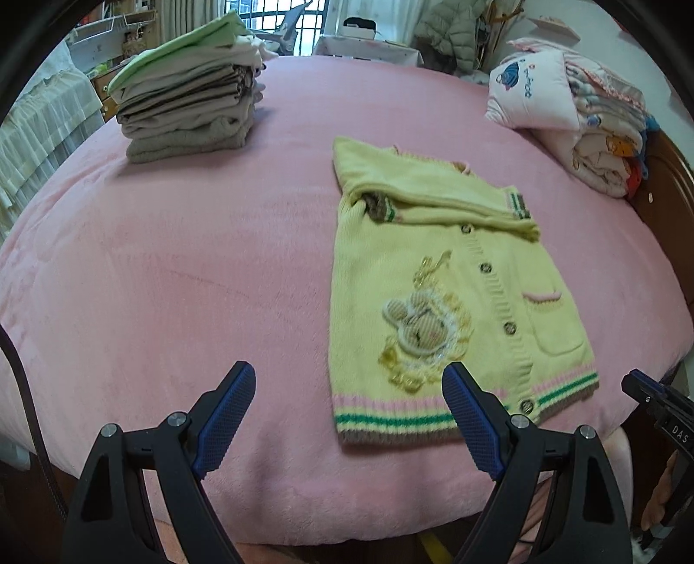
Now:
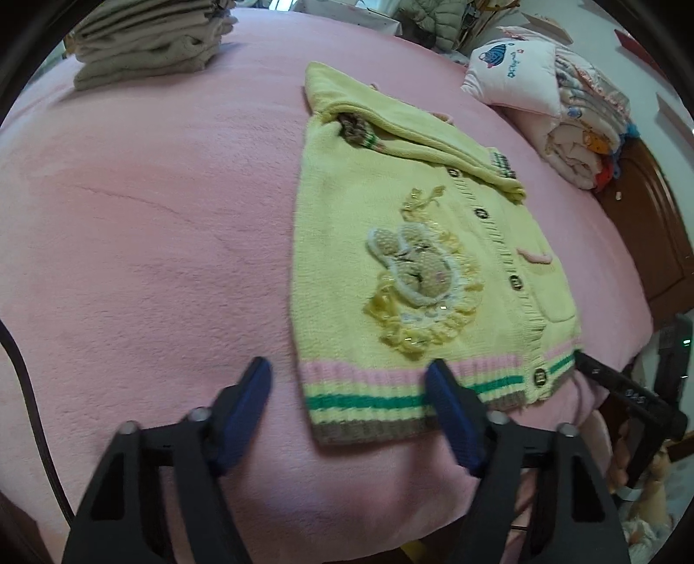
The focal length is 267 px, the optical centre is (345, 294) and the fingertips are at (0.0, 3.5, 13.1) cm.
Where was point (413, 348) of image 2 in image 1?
[410, 386]
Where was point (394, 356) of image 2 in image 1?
[397, 391]
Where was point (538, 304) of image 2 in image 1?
[537, 341]
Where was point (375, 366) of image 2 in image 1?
[383, 398]
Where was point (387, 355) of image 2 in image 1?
[392, 391]
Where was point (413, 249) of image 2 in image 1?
[416, 314]
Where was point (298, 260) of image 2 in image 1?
[332, 331]
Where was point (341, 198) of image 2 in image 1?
[365, 276]
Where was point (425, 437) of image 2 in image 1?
[419, 448]
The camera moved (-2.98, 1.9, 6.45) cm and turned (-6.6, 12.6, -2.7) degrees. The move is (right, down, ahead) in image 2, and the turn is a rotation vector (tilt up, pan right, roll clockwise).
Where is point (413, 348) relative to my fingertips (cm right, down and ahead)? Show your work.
Same point in image 1: (410, 386)
Lens distortion: small
Corrected for the turn = (410, 386) rotated by (6.6, -12.6, 2.7) degrees = (346, 352)
Disparity in x = 346 - 413 = -67 px
Pixels from centre = 346 - 345 = 1 px
Depth = (focal length × move right - pixels from centre × move ahead) / disparity = (267 × (-2.98) - 1 × 6.45) / (-67) = (-795.66 - 6.45) / (-67) = -802.11 / (-67) = 12.0 cm
Right of the camera ≈ 3.2 cm
Down from the camera ≈ 2.5 cm
From the fingertips = (right, down, depth) - fingertips = (3.2, 2.5, 12.0) - (0.0, 3.5, 13.1) = (3.2, -1.0, -1.1) cm
If I closed now, would that point be between the fingertips? maybe
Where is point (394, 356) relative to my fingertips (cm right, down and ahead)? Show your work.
Same point in image 1: (397, 391)
Lens distortion: small
Corrected for the turn = (397, 391) rotated by (6.6, -12.6, 2.7) degrees = (333, 357)
Disparity in x = 333 - 394 = -61 px
Pixels from centre = 333 - 345 = -12 px
Depth = (focal length × move right - pixels from centre × move ahead) / disparity = (267 × (-2.98) - (-12) × 6.45) / (-61) = (-795.66 - (-77.4)) / (-61) = -718.26 / (-61) = 11.8 cm
Right of the camera = (x - centre x) × depth / focal length = (394 - 345) × 11.8 / 267 = 2.2 cm
Down from the camera = (y - centre y) × depth / focal length = (356 - 294) × 11.8 / 267 = 2.7 cm
From the fingertips = (right, down, depth) - fingertips = (2.2, 2.7, 11.8) - (0.0, 3.5, 13.1) = (2.2, -0.8, -1.3) cm
If I closed now, would that point be between the fingertips? maybe
